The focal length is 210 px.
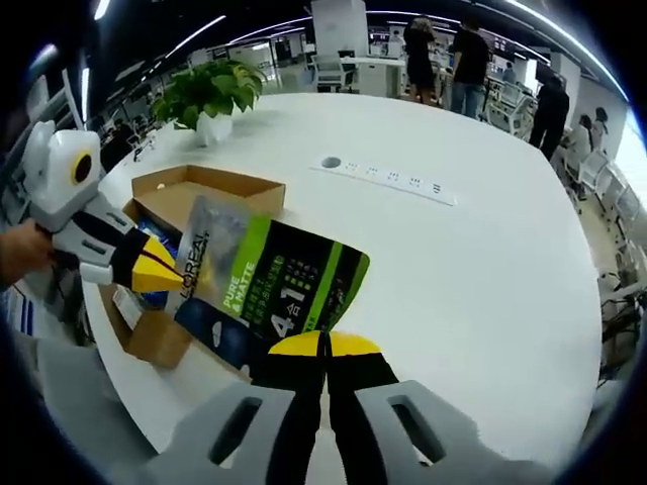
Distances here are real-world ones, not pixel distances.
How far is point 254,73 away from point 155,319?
69.9 centimetres

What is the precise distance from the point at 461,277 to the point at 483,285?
1.44 inches

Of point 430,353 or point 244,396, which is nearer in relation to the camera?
point 244,396

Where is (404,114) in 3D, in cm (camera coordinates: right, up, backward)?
(26.6, 40.9, -58.0)

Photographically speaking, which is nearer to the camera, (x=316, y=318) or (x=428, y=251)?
(x=316, y=318)

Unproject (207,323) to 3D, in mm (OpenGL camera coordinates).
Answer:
(-97, -71, -148)

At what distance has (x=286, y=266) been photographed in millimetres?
140

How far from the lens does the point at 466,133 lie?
491mm

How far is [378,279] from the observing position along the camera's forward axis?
0.25m

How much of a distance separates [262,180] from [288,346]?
11.36 inches

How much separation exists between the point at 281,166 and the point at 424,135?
0.38 metres

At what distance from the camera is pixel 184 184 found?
39.8cm

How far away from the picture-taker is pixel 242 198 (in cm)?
35.0

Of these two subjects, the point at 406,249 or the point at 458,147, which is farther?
the point at 458,147

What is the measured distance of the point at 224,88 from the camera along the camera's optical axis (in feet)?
1.38

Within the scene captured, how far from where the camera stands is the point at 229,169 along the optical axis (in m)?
0.46

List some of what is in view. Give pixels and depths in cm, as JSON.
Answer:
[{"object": "box", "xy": [202, 187], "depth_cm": 38.7}, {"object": "socket strip", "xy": [394, 182], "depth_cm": 35.8}, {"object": "potted plant", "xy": [207, 95], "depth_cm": 43.6}, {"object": "table", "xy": [455, 283], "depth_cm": 22.8}]

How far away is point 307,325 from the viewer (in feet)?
0.43
